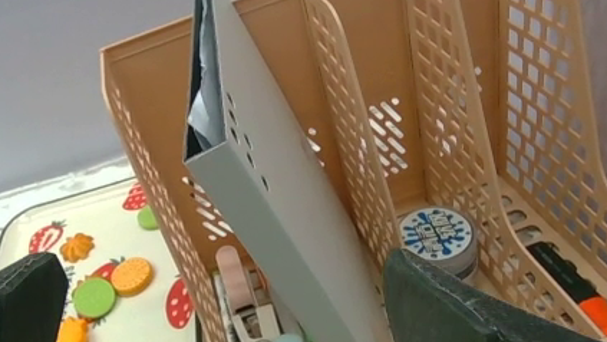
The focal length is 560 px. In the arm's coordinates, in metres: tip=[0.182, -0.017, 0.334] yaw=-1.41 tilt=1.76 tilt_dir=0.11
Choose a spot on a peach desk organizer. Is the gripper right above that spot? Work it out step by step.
Peach desk organizer: at (465, 99)
Where the gripper would land: below the image
Error right in the image ≈ 0.138 m
Error up in the image ≈ 0.258 m
Image right, in the arm's axes = (cos(yaw), sin(yaw)) = (cos(-1.41), sin(-1.41)) = (0.160, -0.987)
Image up, in the arm's axes = (-sin(yaw), cos(yaw)) = (0.987, 0.160)
Move = error right * image right + error up * image up = 0.138 * (0.160, -0.987) + 0.258 * (0.987, 0.160) = (0.277, -0.095) m
New position = tip + move = (0.182, -0.017) + (0.277, -0.095) = (0.459, -0.112) m
Length of the move = sqrt(0.277^2 + (-0.095)^2) = 0.293 m
Lined up (within 0.02 m)? 0.293 >= 0.02, so no
